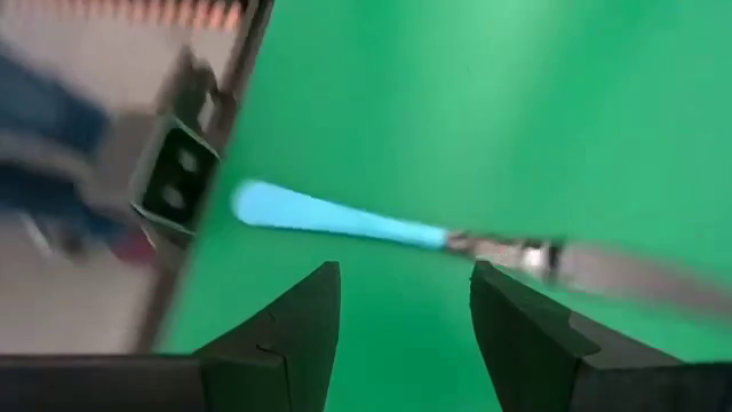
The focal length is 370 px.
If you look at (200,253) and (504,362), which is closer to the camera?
(504,362)

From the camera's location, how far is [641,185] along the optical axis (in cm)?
17.2

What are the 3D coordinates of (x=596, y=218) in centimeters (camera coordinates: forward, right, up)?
(17.0, 10.6, -0.4)

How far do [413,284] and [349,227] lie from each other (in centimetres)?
4.0

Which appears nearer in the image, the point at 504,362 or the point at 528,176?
the point at 504,362

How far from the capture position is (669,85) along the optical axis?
7.33 inches

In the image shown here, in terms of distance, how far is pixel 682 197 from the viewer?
0.169 m

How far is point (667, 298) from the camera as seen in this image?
0.157m

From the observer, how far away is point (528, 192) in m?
0.177

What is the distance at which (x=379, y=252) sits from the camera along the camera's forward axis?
6.95 inches

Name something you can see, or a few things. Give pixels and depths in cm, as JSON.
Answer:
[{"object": "knife", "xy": [378, 229], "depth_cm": 17.6}]

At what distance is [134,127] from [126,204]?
34 millimetres

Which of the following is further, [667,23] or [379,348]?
[667,23]

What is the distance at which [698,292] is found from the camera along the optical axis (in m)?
0.156

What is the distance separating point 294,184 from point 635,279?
16.3 cm

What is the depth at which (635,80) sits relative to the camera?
0.189 metres

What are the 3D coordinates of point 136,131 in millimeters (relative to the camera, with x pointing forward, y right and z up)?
(155, -98, 33)

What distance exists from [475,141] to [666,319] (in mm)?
113
